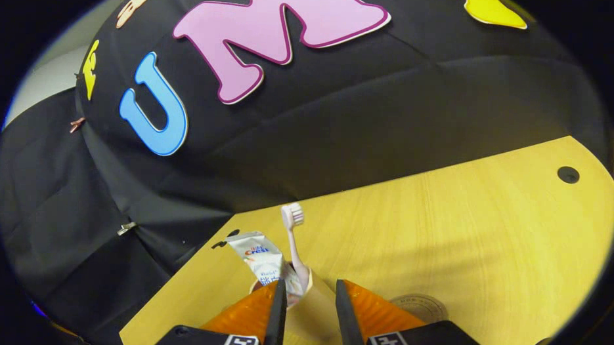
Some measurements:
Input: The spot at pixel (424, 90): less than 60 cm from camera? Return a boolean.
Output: True
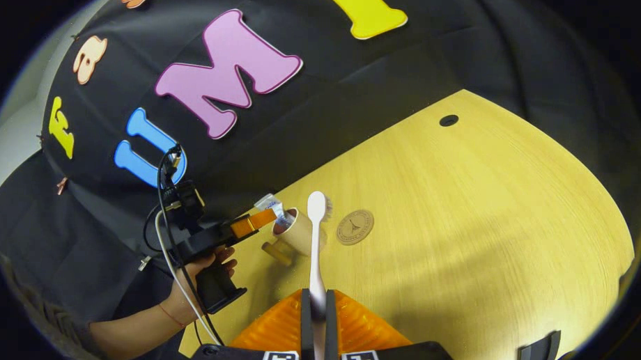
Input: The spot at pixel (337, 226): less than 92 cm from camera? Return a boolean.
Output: True
